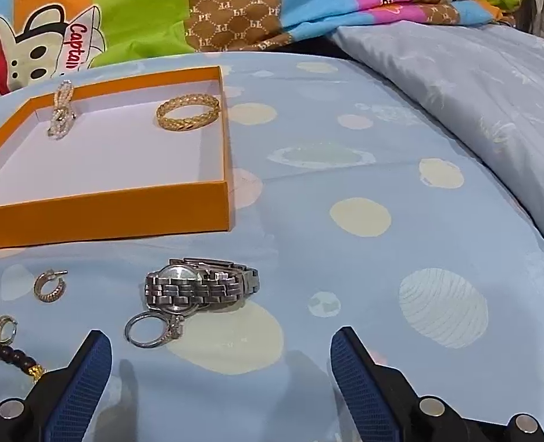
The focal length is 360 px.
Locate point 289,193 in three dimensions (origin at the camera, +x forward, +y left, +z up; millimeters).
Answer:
(214, -11, 16)

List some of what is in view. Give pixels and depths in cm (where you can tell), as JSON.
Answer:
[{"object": "silver ring", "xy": [153, 330]}, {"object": "pale blue duvet", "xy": [539, 132]}, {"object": "gold bangle", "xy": [188, 111]}, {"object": "silver watch", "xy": [199, 290], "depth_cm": 14.9}, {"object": "orange tray", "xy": [87, 212], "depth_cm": 16.7}]

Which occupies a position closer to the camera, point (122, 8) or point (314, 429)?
point (314, 429)

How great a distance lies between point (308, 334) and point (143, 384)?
2.75 inches

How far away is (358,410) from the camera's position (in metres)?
0.090

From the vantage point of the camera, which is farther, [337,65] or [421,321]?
[337,65]

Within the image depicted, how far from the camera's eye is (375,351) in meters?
0.137

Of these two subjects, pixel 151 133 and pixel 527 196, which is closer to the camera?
pixel 527 196

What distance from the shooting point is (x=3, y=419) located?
55mm

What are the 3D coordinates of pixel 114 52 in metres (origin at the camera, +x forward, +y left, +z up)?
(0.439, 0.215, 0.246)

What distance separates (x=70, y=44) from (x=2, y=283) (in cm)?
44.5

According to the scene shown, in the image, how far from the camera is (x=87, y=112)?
32.0 cm

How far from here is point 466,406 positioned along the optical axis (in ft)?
0.380

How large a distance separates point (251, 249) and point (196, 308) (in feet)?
0.142

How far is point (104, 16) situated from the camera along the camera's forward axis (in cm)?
43.4

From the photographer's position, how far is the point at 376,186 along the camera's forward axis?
0.731ft

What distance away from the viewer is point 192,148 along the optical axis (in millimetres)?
257

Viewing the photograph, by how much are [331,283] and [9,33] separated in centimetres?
56.9
